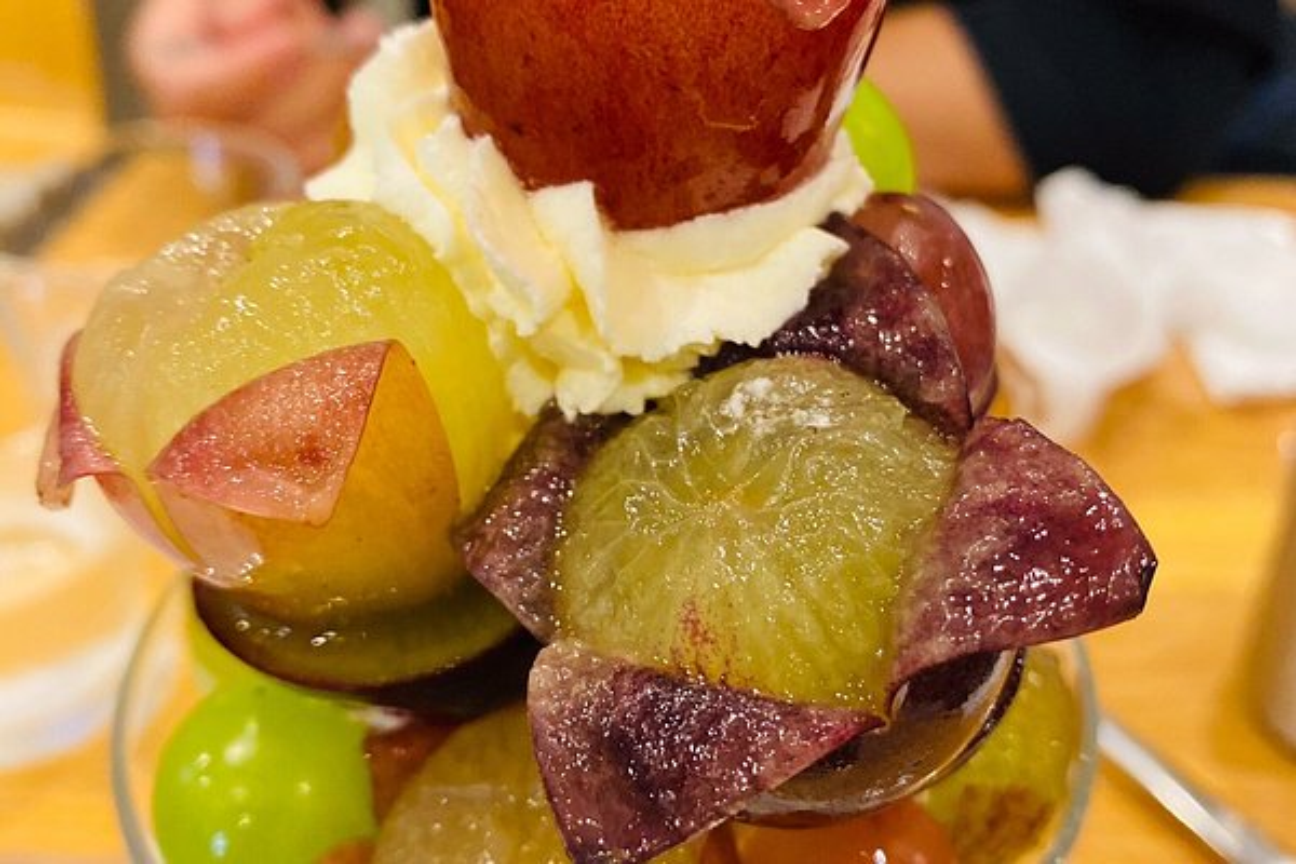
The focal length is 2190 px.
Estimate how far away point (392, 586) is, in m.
0.14
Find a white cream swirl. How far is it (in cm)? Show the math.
Location: (571, 255)
Opposite edges: (346, 156), (778, 325)
Size in pixels = √((778 - 346)² + (325 - 156)²) = 464 px
Physical size ≈ 3.1 cm
Depth = focal length × physical size / size in pixels = 2190 × 3.1 / 464 = 14.6 cm
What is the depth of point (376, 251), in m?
0.14
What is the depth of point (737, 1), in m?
0.13
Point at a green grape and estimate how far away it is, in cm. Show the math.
Location: (757, 530)
Opposite edges: (558, 612), (955, 452)
Size in pixels = √((955 - 558)² + (612 - 452)²) = 428 px
Physical size ≈ 2.6 cm
Depth = focal length × physical size / size in pixels = 2190 × 2.6 / 428 = 13.3 cm
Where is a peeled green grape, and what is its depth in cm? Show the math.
Location: (281, 322)
Opposite edges: (87, 327), (484, 327)
Size in pixels = 484 - 87 = 397 px
Physical size ≈ 2.5 cm
Depth = focal length × physical size / size in pixels = 2190 × 2.5 / 397 = 13.8 cm
